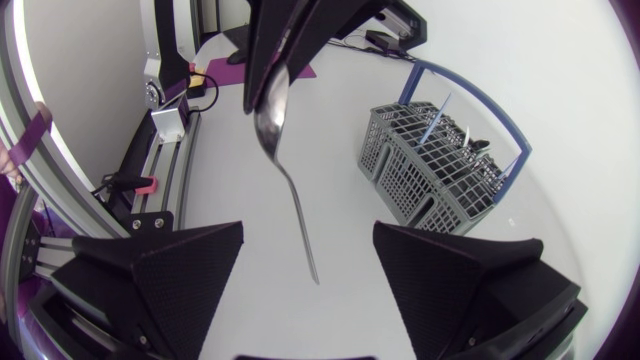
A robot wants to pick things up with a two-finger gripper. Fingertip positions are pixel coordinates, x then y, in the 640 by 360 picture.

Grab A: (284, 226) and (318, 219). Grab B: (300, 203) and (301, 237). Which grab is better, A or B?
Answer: A

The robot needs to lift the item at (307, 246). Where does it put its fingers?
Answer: [[282, 225], [319, 214]]

